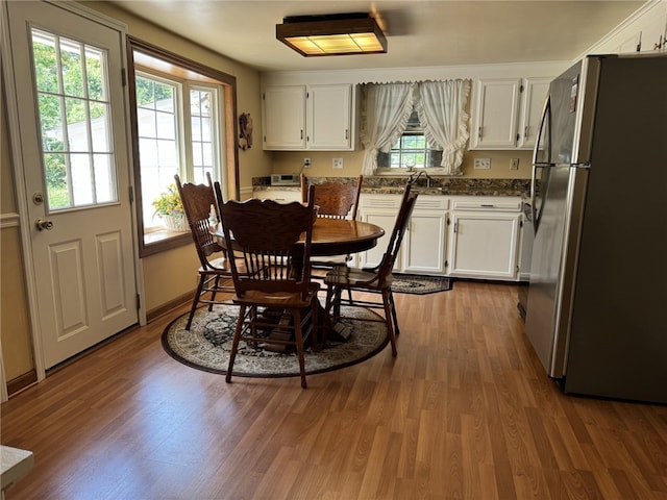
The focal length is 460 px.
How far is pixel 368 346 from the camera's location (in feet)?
9.78

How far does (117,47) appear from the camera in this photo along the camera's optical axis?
2932 millimetres

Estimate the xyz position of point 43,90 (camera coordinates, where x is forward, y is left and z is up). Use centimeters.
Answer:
(243, 153, 84)

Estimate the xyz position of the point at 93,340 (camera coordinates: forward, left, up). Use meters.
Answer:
(2.88, 1.50, -0.56)

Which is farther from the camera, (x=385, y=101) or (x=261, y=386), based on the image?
(x=385, y=101)

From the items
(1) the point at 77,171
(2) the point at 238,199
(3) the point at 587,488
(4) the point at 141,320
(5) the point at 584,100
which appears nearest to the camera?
(3) the point at 587,488

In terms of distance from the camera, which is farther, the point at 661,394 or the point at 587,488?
the point at 661,394

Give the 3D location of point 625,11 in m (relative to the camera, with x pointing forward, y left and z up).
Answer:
(2.89, -1.84, 1.49)

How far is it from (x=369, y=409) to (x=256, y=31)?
2766mm

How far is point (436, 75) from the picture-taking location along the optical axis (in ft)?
15.3

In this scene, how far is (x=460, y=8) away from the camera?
2.86 metres

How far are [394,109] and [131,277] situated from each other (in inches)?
128

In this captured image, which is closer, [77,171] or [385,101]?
[77,171]

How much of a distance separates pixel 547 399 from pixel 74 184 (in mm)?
2852

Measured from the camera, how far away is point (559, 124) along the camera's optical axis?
8.25 feet

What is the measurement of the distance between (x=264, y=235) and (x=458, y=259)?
2828 millimetres

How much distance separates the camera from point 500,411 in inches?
88.0

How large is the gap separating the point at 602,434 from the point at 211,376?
6.40 ft

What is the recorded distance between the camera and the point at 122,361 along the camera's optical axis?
8.96 feet

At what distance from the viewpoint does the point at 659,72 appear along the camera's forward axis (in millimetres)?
2061

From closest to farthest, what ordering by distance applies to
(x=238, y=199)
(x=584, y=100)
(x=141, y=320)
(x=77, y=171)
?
(x=584, y=100), (x=77, y=171), (x=141, y=320), (x=238, y=199)

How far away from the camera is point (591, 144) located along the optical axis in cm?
217

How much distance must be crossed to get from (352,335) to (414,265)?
5.79ft
